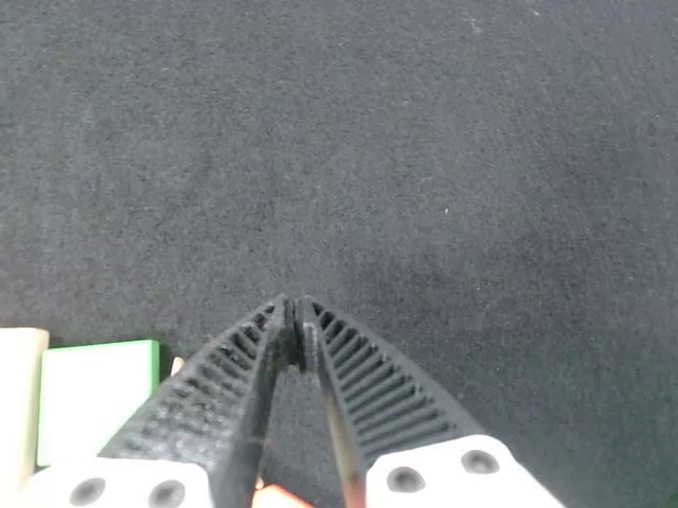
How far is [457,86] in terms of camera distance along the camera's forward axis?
7.82 inches

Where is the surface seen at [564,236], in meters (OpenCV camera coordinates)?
(0.086, -0.004, 0.180)

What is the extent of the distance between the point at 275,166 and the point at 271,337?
0.090 metres

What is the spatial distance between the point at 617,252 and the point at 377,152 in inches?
3.80

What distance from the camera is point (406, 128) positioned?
0.193m

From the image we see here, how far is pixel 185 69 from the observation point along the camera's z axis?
0.198 m

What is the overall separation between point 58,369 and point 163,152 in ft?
0.281

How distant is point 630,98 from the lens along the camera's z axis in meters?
0.198

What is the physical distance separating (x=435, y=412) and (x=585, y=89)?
0.551 ft

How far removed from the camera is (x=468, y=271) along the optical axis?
17.6cm

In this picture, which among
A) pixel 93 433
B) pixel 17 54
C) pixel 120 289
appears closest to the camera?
pixel 93 433

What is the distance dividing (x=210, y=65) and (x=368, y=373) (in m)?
0.152

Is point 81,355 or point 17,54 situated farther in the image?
point 17,54

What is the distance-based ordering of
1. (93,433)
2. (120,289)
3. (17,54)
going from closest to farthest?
(93,433)
(120,289)
(17,54)

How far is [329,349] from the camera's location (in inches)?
4.37

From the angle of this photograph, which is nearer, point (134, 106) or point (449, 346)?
point (449, 346)

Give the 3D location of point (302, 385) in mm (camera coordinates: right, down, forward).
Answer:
(-10, 48, 164)

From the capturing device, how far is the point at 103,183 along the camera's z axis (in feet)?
0.604

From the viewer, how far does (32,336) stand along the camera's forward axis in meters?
0.159

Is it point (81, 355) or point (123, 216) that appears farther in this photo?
point (123, 216)

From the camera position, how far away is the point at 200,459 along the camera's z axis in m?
0.079

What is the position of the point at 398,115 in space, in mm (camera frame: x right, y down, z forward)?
(27, -53, 194)

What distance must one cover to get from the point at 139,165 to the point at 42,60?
6.5 centimetres
